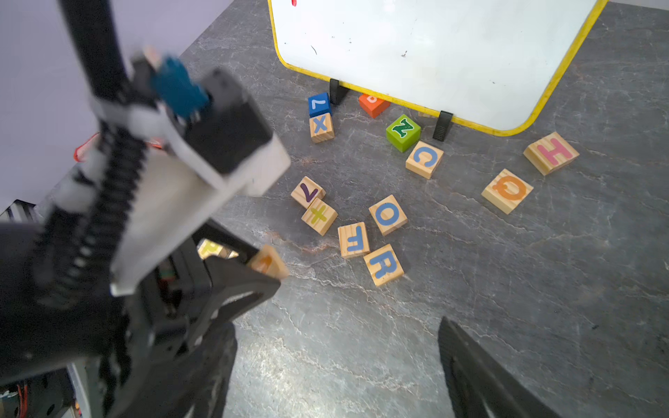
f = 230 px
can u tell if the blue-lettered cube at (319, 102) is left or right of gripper left
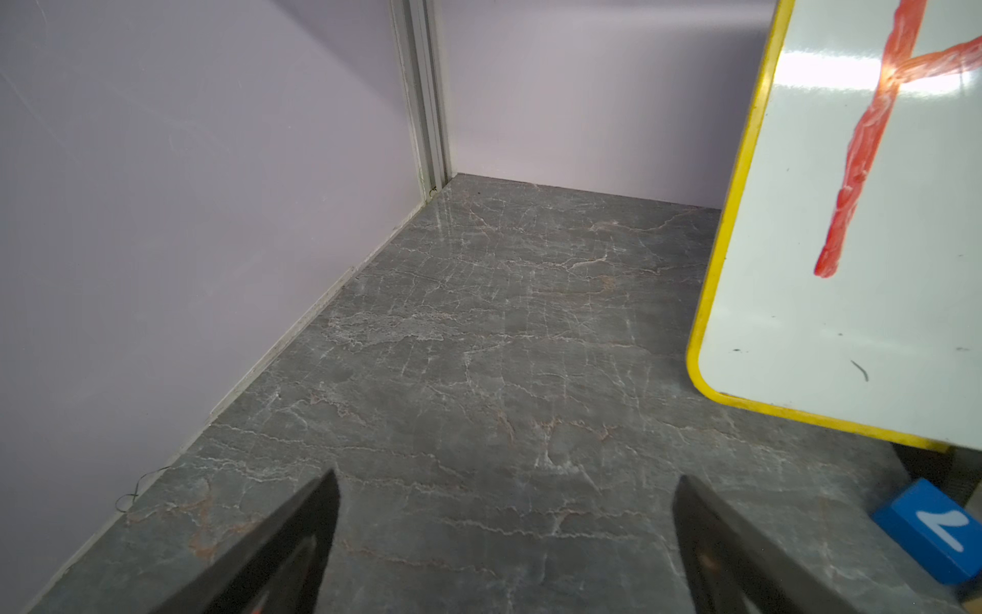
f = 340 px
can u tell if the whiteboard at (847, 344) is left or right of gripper right
